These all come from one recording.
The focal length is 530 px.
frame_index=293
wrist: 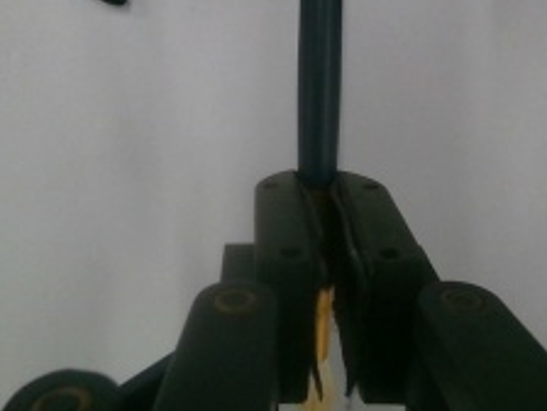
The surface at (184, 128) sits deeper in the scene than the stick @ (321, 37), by 7 cm.
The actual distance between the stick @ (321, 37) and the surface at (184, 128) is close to 8 cm.
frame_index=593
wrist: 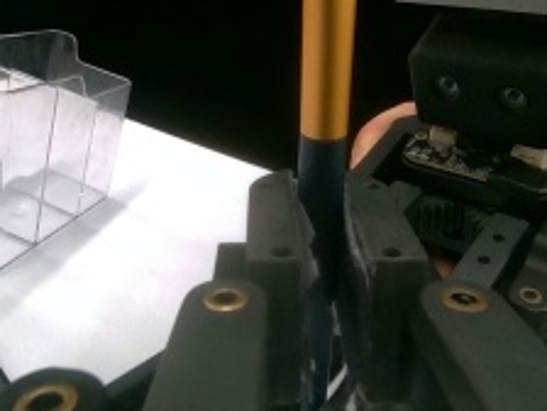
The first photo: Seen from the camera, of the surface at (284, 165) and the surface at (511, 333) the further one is the surface at (284, 165).
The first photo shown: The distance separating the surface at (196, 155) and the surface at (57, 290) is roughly 5 cm.
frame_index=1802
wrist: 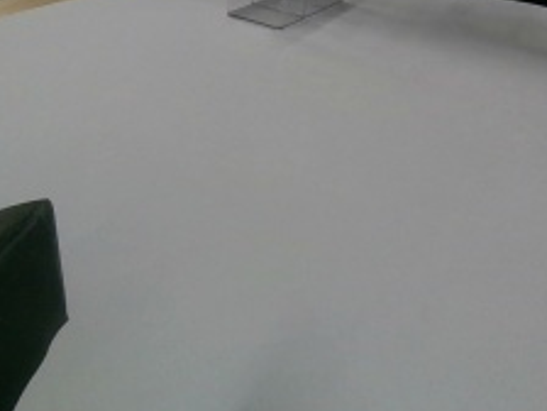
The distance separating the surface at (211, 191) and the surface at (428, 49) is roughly 27 cm.
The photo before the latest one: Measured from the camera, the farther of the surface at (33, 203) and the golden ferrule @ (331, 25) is the surface at (33, 203).
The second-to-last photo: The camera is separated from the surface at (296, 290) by 7 cm.
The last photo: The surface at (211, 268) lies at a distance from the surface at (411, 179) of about 12 cm.
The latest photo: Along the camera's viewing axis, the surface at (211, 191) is 26 cm out.
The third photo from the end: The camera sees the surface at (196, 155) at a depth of 15 cm.
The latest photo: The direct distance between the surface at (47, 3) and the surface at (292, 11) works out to 24 cm.
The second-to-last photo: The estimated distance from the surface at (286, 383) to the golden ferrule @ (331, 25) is 5 cm.
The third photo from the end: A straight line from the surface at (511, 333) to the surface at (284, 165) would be 10 cm long.
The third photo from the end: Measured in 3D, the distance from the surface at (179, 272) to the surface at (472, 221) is 9 cm.
